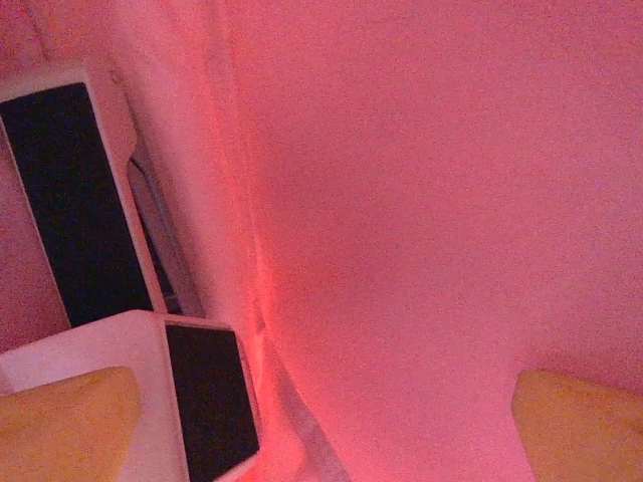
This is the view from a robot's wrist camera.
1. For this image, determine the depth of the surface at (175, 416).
9.1 cm
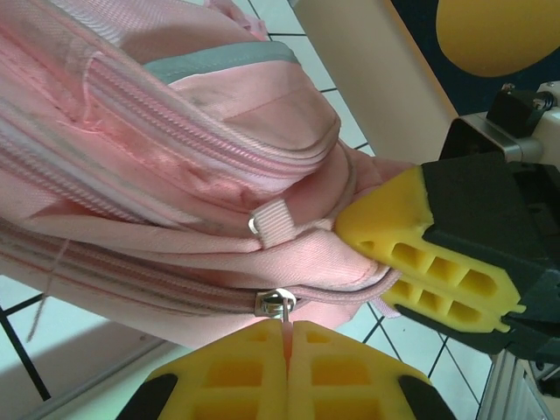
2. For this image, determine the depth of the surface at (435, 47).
51.8 cm
